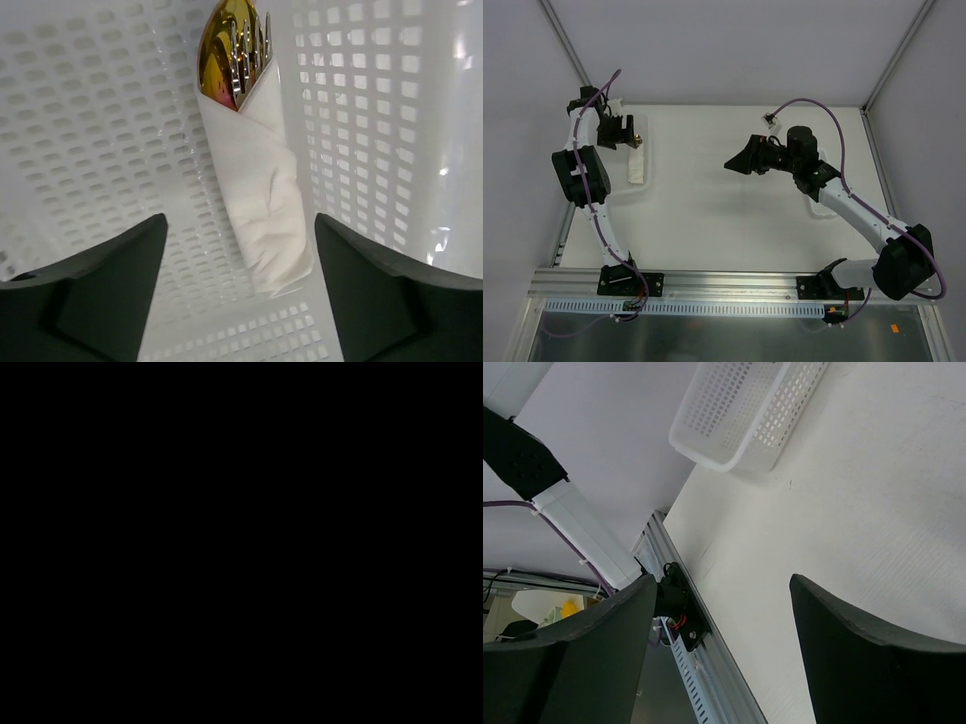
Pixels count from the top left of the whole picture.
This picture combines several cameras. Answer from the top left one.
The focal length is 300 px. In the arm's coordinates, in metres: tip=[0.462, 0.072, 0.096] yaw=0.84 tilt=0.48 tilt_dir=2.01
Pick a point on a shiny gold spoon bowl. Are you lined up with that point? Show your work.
Shiny gold spoon bowl: pixel (215, 68)
Spot straight below the gripper: (225, 177)
Gap right in the picture: about -0.005 m
Gap up in the picture: about 0.068 m
Picture right, in the arm's axes = (cos(yaw), sin(yaw)) = (cos(0.84), sin(0.84)) = (0.667, 0.745)
Picture up, in the arm's axes = (-sin(yaw), cos(yaw)) = (-0.745, 0.667)
Move = gap right * picture right + gap up * picture up = -0.005 * (0.667, 0.745) + 0.068 * (-0.745, 0.667) = (-0.054, 0.042) m
New position = tip + move = (0.462, 0.072) + (-0.054, 0.042) = (0.408, 0.114) m
Length of the move = sqrt((-0.054)^2 + 0.042^2) = 0.068 m
Lined up (within 0.02 m)? 0.068 >= 0.02, so no
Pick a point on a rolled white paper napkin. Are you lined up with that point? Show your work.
Rolled white paper napkin: pixel (264, 210)
Spot straight below the gripper: (225, 177)
Gap right in the picture: about 0.028 m
Gap up in the picture: about -0.028 m
Picture right, in the arm's axes = (cos(yaw), sin(yaw)) = (cos(0.84), sin(0.84)) = (0.667, 0.745)
Picture up, in the arm's axes = (-sin(yaw), cos(yaw)) = (-0.745, 0.667)
Move = gap right * picture right + gap up * picture up = 0.028 * (0.667, 0.745) + (-0.028) * (-0.745, 0.667) = (0.040, 0.002) m
New position = tip + move = (0.462, 0.072) + (0.040, 0.002) = (0.502, 0.074) m
Length of the move = sqrt(0.040^2 + 0.002^2) = 0.040 m
Lined up (within 0.02 m)? 0.040 >= 0.02, so no
